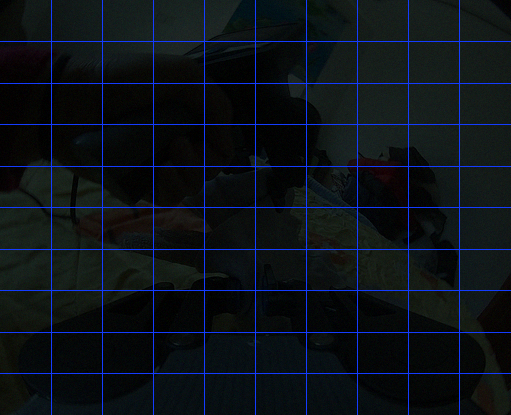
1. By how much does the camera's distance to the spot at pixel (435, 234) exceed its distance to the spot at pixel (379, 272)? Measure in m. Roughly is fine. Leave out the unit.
1.0
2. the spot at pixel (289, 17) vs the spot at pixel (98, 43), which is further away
spot at pixel (289, 17)
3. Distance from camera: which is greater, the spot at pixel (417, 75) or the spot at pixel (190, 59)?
spot at pixel (417, 75)
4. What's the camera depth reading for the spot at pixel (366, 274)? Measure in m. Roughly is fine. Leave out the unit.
0.4
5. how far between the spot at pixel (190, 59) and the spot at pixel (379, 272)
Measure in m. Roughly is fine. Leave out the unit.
0.5
